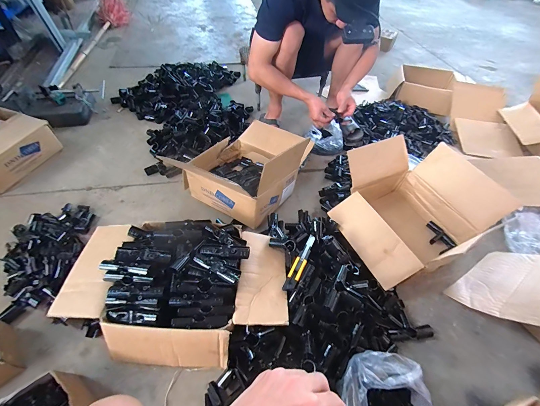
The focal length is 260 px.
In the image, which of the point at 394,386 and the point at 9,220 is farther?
the point at 9,220

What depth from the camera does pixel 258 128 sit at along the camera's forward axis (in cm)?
109.4

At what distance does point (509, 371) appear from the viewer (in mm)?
715

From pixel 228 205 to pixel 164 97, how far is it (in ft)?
2.951

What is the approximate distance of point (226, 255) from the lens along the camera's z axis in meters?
0.692

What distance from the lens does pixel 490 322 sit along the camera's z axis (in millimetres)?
807

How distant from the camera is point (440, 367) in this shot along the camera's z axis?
27.19 inches

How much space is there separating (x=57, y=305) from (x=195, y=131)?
793 mm

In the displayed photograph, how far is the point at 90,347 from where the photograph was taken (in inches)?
26.94

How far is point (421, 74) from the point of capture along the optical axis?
1709 mm

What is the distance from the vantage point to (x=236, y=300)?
2.122ft

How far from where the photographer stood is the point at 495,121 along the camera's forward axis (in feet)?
4.804

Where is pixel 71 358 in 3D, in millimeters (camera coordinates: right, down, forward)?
(-516, 405, 667)

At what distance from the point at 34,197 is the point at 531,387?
5.626ft

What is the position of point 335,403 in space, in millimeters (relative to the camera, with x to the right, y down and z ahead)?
(69, 210, 268)

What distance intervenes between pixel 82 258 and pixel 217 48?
197.9 cm

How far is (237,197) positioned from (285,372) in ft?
2.024

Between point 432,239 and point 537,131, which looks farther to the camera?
point 537,131

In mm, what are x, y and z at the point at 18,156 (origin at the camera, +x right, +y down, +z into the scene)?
(-1007, -186, 1025)

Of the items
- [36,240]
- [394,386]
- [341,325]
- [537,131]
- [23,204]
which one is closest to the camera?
[394,386]

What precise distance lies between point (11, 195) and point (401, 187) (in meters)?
1.539

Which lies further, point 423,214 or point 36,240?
point 423,214

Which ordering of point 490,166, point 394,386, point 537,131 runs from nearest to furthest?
point 394,386 < point 490,166 < point 537,131
